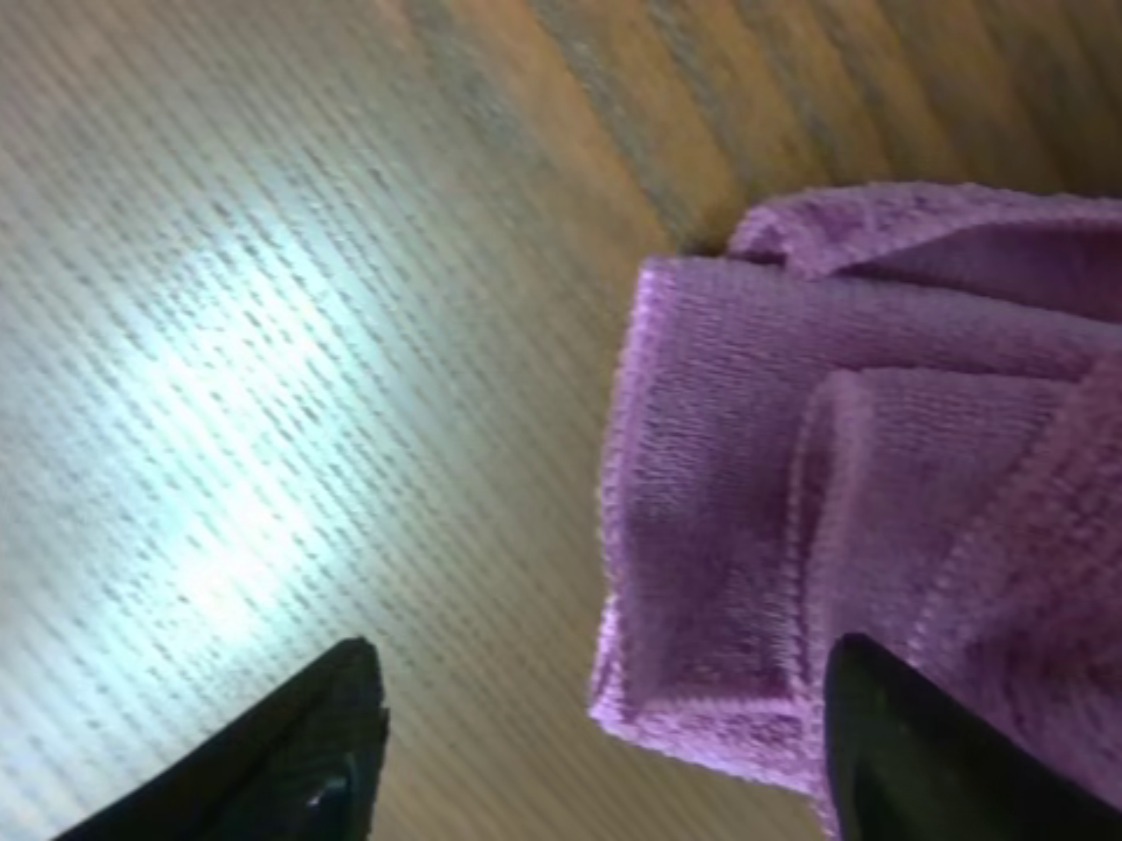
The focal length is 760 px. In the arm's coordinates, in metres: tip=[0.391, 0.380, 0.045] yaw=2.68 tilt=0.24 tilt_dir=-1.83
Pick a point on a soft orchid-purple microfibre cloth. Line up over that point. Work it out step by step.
Soft orchid-purple microfibre cloth: at (978, 442)
Going straight down, the gripper lands at: (601, 607)
Offset right in the image ≈ 0.055 m
Offset up in the image ≈ 0.029 m
Image right, in the arm's axes = (cos(yaw), sin(yaw)) = (cos(2.68), sin(2.68)) = (-0.895, 0.445)
Image up, in the arm's axes = (-sin(yaw), cos(yaw)) = (-0.445, -0.895)
Move = offset right × image right + offset up × image up = 0.055 × (-0.895, 0.445) + 0.029 × (-0.445, -0.895) = (-0.062, -0.001) m
New position = tip + move = (0.391, 0.380) + (-0.062, -0.001) = (0.329, 0.379) m
Distance to move = √((-0.062)² + (-0.001)²) = 0.062 m
Already lined up (within 0.02 m)? 0.062 ≥ 0.02, so no
